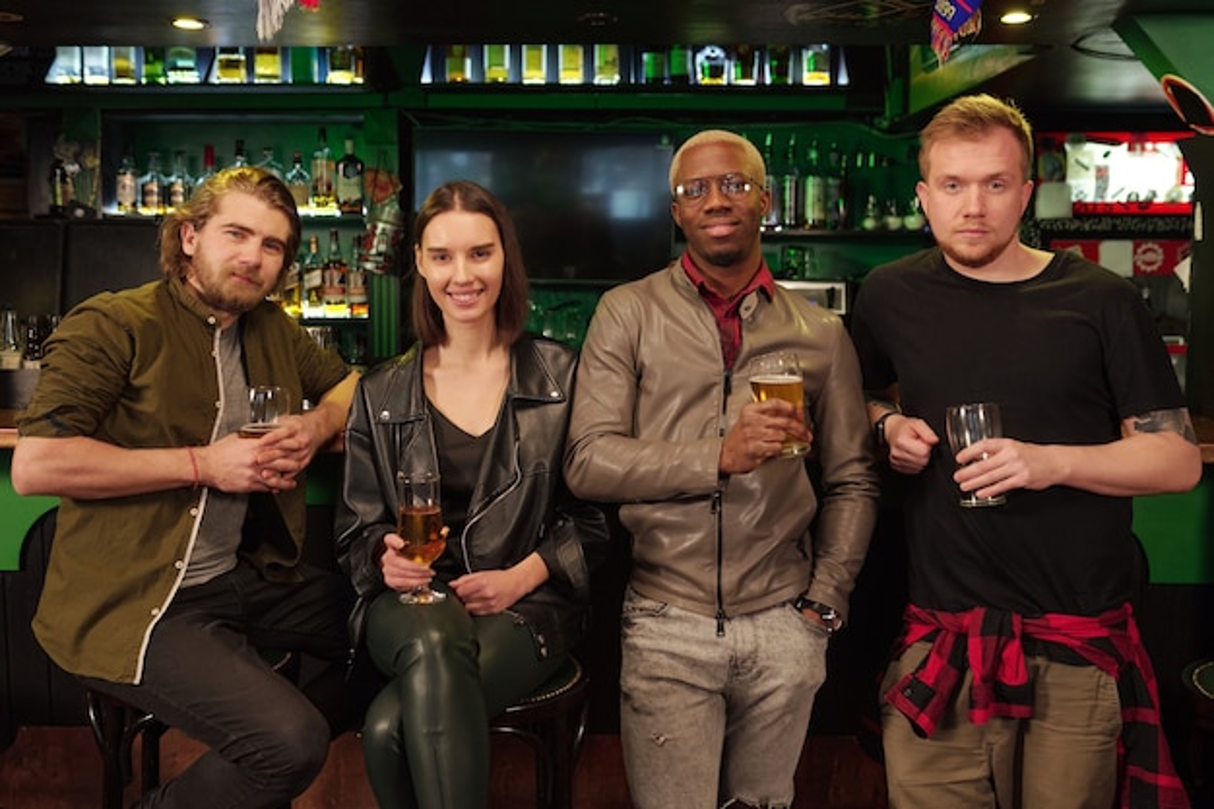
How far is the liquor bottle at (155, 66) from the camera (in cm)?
589.1
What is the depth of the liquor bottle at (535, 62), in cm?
598.8
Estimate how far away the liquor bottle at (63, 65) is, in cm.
584.4
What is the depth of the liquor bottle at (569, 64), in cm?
598.8
